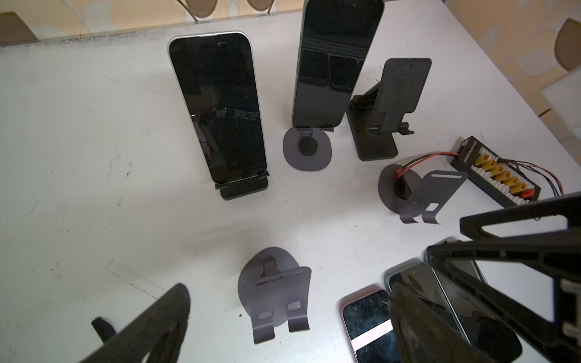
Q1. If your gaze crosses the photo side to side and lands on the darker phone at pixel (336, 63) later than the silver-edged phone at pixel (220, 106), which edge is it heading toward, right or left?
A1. Right.

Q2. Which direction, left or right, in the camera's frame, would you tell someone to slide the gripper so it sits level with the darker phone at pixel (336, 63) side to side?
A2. Right.

